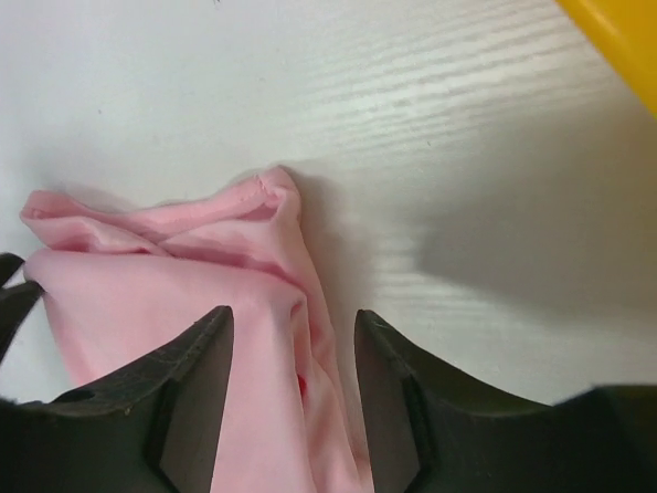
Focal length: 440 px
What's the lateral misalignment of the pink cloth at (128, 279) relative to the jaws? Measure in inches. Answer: left 3.3 in
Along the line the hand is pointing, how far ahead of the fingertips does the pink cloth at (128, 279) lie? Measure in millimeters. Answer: 52 mm
